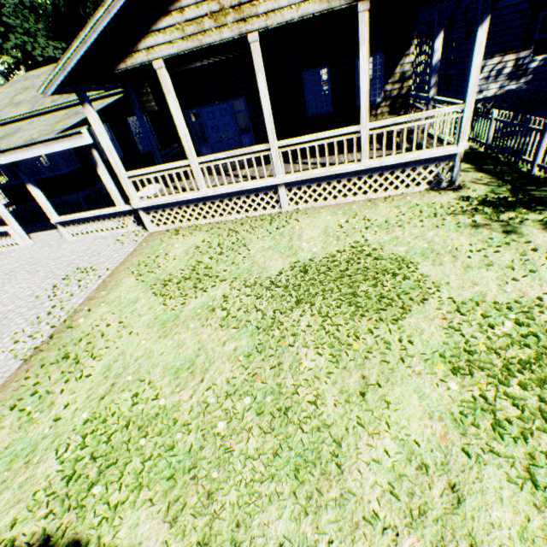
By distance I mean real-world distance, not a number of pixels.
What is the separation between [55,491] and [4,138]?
12.1 meters

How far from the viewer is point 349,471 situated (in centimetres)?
293

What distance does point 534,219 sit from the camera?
5910mm

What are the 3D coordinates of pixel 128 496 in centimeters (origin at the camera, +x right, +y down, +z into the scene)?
(-168, 258, 317)

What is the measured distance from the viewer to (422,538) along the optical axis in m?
2.43

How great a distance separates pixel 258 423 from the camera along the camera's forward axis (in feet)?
11.6

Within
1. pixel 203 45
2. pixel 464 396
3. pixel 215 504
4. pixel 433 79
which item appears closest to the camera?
pixel 215 504

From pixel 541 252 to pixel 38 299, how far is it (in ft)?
38.3

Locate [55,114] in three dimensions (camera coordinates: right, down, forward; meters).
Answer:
(-8.86, -6.49, 11.14)

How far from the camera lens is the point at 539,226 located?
5684mm

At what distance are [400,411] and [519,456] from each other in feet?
3.62

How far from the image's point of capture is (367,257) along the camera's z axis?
233 inches

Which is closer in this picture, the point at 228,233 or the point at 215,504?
the point at 215,504

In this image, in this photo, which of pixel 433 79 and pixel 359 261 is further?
pixel 433 79

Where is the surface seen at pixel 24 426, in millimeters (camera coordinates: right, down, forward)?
(-3861, 2364, 4238)

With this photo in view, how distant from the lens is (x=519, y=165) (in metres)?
8.25

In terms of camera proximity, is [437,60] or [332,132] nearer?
[332,132]

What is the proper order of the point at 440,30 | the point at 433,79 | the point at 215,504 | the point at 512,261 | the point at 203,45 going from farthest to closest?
the point at 433,79
the point at 440,30
the point at 203,45
the point at 512,261
the point at 215,504

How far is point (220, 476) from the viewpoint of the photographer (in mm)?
3141

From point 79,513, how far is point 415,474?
372 centimetres

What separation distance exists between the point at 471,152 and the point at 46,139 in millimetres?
14081

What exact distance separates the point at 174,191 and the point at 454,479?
1030 centimetres

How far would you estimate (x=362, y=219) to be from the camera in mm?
7367
